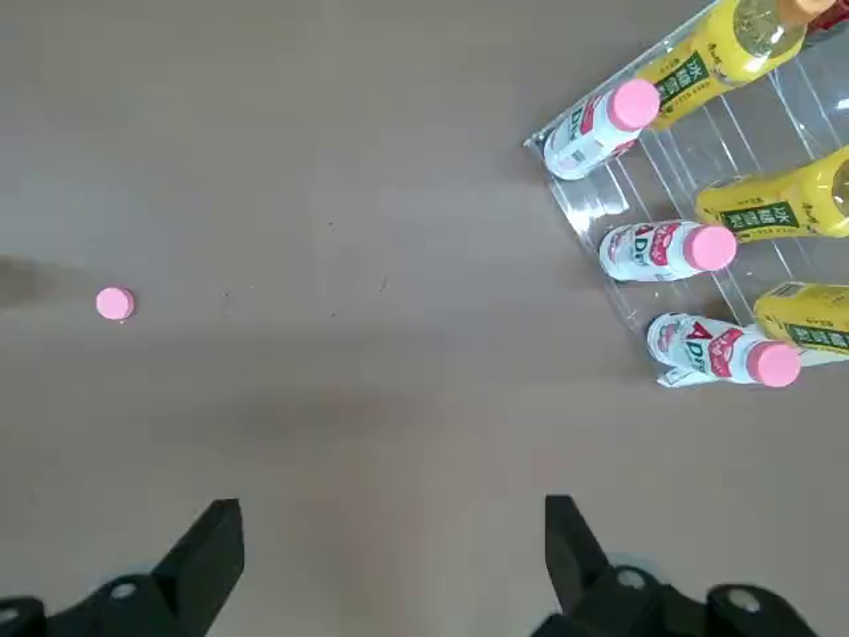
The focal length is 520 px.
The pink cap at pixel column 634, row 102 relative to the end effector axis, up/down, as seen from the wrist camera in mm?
203 up

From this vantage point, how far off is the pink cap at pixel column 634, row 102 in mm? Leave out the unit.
422

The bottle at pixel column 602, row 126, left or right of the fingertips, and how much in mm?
163 to the right

